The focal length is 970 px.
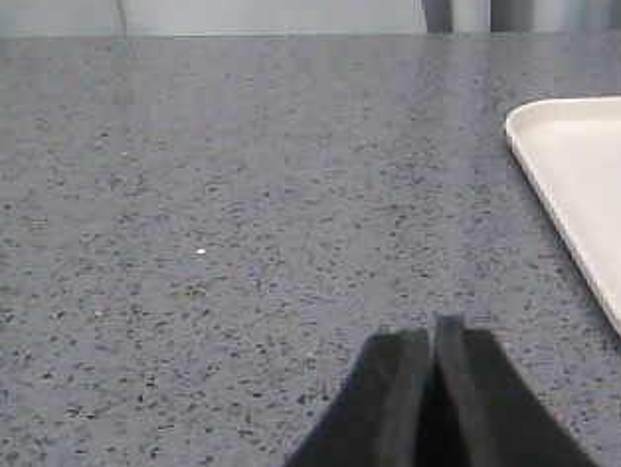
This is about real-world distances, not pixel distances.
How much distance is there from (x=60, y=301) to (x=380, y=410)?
0.874ft

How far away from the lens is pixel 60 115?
0.496m

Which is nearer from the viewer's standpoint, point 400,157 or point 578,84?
point 400,157

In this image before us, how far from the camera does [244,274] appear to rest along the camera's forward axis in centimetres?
35.9

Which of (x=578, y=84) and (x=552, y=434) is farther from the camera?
(x=578, y=84)

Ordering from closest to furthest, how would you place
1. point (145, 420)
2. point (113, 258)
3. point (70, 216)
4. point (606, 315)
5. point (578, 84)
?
point (145, 420), point (606, 315), point (113, 258), point (70, 216), point (578, 84)

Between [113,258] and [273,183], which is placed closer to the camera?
[113,258]

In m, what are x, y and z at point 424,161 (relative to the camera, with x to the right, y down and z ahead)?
(0.052, -0.033, 0.441)

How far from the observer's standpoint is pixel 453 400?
0.099 metres

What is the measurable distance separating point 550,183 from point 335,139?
10.9 centimetres

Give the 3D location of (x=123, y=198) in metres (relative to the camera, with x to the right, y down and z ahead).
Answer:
(-0.077, -0.015, 0.417)

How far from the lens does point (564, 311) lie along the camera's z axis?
330 mm

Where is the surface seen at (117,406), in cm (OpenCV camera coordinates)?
(-5.5, 5.0, 29.6)

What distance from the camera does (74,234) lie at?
15.36 inches

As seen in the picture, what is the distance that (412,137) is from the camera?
466 millimetres

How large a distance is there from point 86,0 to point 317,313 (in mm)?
340

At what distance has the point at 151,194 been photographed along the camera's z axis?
1.371 feet

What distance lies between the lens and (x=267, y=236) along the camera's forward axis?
0.384 m

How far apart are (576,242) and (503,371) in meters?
0.249

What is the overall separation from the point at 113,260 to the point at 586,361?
175 mm

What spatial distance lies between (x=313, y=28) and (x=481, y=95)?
0.145 m

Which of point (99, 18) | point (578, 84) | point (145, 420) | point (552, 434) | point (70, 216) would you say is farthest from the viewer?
point (99, 18)

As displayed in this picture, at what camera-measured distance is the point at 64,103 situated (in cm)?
51.2
